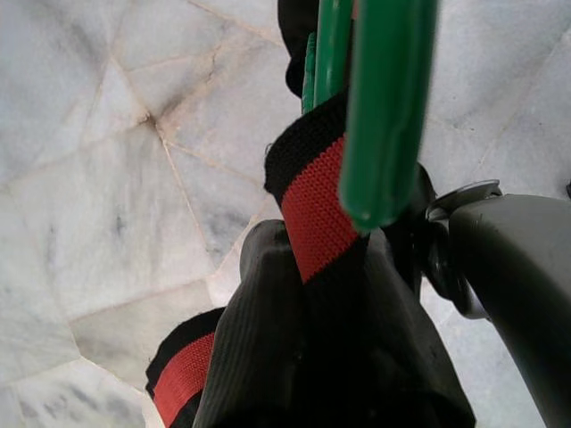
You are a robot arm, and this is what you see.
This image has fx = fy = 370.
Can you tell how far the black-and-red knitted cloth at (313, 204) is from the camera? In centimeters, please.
Approx. 6 centimeters.
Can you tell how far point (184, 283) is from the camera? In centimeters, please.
Approx. 69 centimeters.
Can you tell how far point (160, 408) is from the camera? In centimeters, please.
Approx. 13 centimeters.
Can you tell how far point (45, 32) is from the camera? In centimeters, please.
Approx. 69 centimeters.
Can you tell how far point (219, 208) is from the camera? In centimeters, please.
Approx. 66 centimeters.
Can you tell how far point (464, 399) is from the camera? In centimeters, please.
Approx. 6 centimeters.
